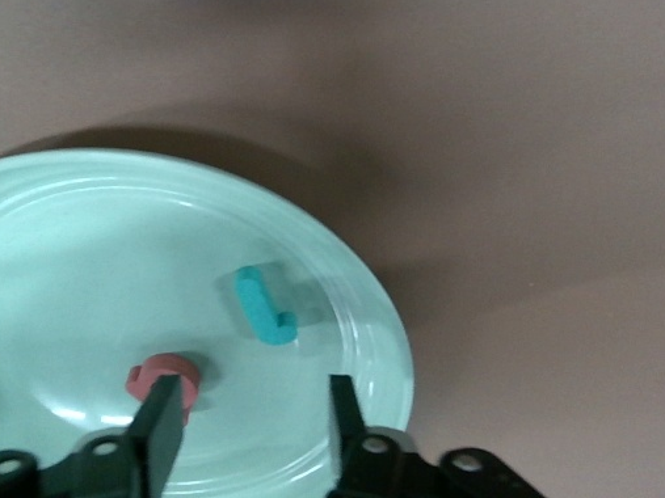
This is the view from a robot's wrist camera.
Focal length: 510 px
[INFO] tool-frame planar gripper move to the green plate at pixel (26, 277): 3 inches to the left / 1 inch up
